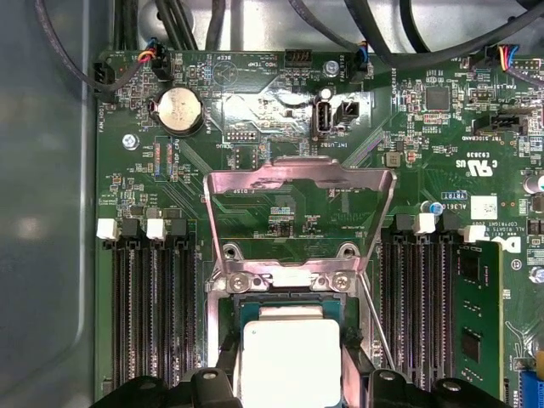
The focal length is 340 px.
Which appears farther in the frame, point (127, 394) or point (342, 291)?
point (342, 291)

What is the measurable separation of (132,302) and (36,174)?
0.225 ft

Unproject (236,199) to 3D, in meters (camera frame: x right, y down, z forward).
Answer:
(-0.016, -0.004, 0.159)

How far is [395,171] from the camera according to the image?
16.0 cm

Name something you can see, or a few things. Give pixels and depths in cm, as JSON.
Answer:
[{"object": "motherboard socket", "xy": [280, 297], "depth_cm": 15.3}, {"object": "cpu", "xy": [291, 361], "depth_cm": 14.4}, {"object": "thin retention lever", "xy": [382, 336], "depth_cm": 15.6}]

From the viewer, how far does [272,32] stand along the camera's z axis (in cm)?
17.5

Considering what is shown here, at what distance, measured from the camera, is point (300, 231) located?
0.523ft

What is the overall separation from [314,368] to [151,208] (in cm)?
10.2

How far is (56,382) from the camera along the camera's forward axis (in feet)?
0.427

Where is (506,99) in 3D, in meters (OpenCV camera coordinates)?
(0.115, -0.054, 0.163)

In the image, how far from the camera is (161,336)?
15.5 cm

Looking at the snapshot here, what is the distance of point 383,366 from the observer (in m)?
0.157

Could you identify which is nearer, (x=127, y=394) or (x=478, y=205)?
(x=127, y=394)

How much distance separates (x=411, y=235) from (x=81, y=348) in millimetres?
155

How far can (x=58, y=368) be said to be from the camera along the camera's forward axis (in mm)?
131

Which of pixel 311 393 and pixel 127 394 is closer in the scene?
pixel 127 394

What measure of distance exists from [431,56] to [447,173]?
55mm

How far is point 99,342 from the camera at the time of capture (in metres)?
0.154
